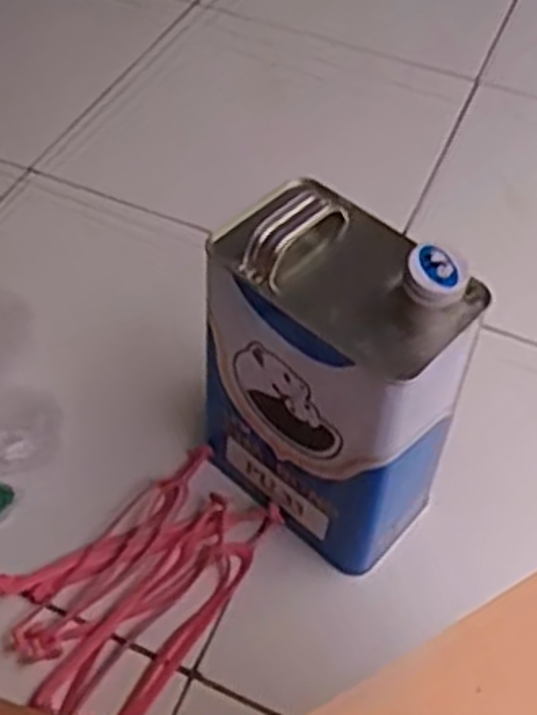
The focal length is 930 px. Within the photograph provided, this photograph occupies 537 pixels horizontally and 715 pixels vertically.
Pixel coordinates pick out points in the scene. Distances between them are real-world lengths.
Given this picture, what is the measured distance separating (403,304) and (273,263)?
0.285 feet

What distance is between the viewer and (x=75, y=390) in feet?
2.576

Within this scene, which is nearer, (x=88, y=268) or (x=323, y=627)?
(x=323, y=627)

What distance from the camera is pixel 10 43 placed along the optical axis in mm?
1369

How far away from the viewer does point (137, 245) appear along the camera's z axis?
2.881 feet

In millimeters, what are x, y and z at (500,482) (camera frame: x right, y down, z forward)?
(221, 117, 909)

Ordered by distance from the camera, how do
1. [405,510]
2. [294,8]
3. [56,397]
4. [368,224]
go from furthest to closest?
[294,8]
[56,397]
[405,510]
[368,224]

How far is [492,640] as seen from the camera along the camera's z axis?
434mm

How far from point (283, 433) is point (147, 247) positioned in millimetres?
294

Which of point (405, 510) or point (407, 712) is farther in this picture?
point (405, 510)

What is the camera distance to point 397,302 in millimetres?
589

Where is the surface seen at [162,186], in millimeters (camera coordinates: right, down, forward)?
(-132, -211, 1138)

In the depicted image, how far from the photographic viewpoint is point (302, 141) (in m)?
1.078

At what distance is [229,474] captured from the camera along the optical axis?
2.413 ft

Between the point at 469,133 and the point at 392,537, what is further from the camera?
the point at 469,133

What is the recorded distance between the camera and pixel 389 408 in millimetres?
560

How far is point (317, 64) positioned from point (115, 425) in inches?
20.65

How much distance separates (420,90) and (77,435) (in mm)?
562

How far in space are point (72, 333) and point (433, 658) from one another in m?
0.475

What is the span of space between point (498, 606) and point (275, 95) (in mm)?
786

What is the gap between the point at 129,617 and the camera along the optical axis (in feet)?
2.237

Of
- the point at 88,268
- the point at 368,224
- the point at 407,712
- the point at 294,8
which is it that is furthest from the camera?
the point at 294,8

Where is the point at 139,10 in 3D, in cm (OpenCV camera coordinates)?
(-19.4, -52.0, 134.7)
